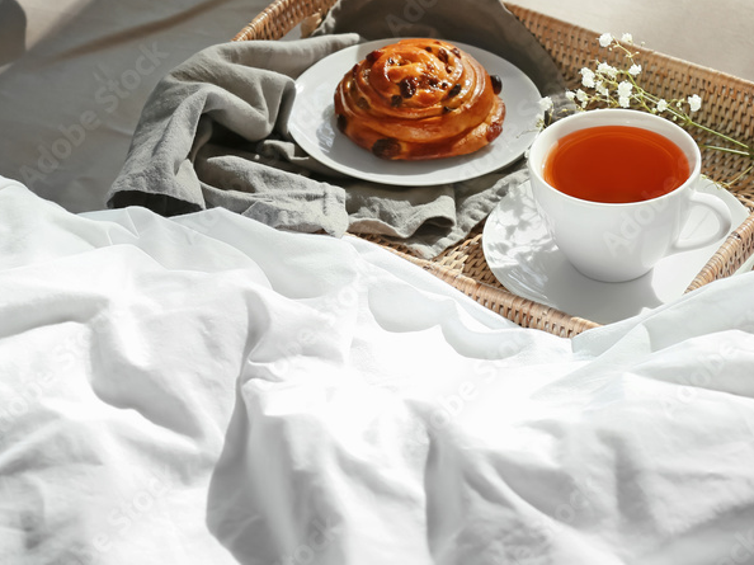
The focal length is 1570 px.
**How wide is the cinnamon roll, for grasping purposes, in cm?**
Probably around 10.6 centimeters.

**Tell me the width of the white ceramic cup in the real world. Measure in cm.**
The white ceramic cup: about 9.6 centimeters.

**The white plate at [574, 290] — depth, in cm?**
It's about 91.0 centimeters away.

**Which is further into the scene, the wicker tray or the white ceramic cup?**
The wicker tray is further away.

